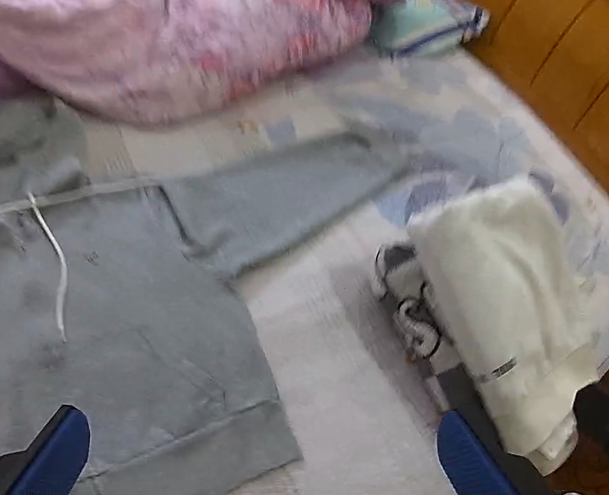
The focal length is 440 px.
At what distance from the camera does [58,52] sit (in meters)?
0.580

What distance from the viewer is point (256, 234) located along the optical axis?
605 mm

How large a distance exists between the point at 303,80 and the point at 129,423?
2.392ft

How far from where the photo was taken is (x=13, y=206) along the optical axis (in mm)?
505

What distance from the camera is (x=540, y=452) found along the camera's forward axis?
482 mm

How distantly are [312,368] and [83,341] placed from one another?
0.275 meters

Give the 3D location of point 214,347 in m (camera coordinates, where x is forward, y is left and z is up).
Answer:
(0.499, 0.105, -0.117)

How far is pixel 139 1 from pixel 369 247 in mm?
553

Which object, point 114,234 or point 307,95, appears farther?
point 307,95

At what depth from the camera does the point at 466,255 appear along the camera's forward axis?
0.514m

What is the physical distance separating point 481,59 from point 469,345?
1.024 metres

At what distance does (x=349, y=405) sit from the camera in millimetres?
509

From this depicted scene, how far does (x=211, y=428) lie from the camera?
1.457 feet

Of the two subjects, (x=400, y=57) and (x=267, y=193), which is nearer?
(x=267, y=193)

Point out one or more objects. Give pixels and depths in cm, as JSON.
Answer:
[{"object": "grey hoodie", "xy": [72, 321], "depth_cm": 45.4}, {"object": "pillow", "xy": [434, 24], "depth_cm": 107.5}, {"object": "wooden headboard", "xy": [585, 28], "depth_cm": 81.6}, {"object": "folded white sweater", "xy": [513, 292], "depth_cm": 52.6}]

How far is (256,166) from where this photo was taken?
2.245 ft

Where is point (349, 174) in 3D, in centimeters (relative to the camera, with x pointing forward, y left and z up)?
(73.6, -7.6, 12.4)

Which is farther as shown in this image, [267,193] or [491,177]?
[491,177]
